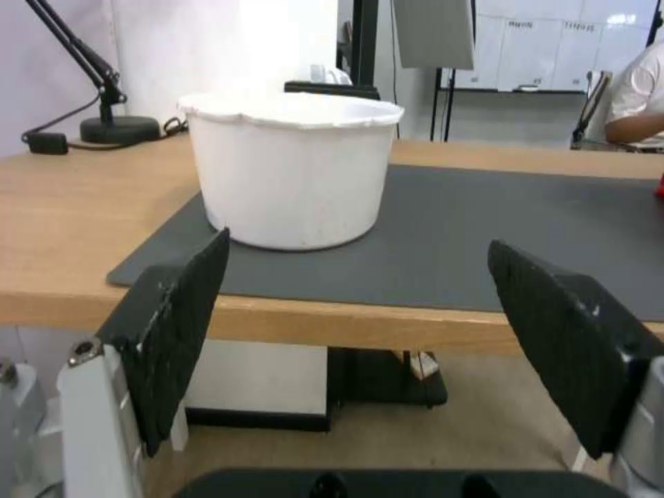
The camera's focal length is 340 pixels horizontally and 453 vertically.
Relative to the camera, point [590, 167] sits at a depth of 69.0 centimetres.
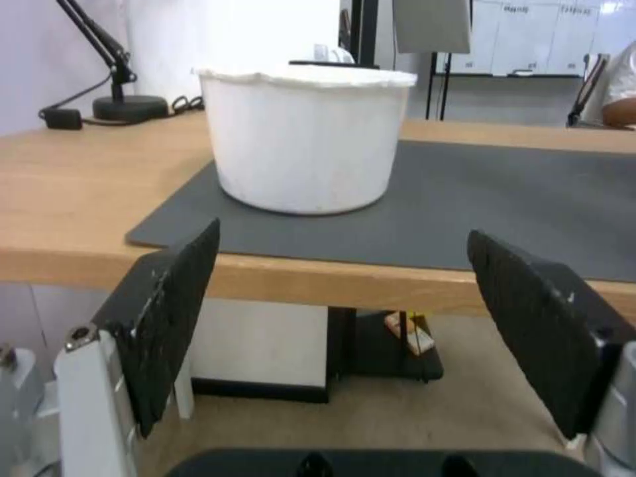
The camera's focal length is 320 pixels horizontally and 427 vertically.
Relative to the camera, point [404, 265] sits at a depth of 26.2 centimetres.
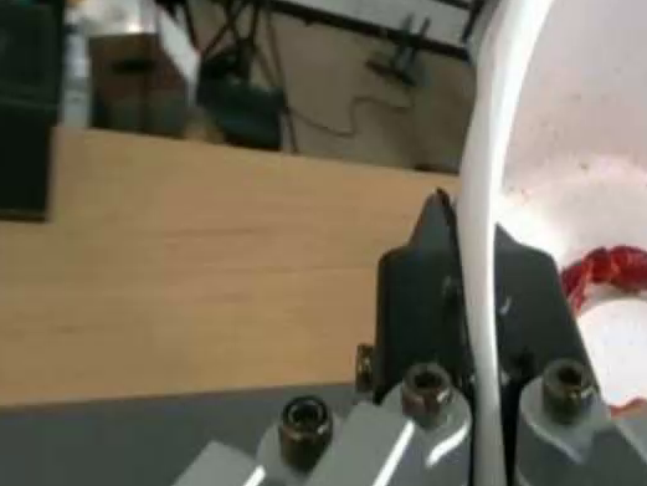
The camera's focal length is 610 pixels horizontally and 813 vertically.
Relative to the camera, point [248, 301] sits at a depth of 58.3 centimetres.
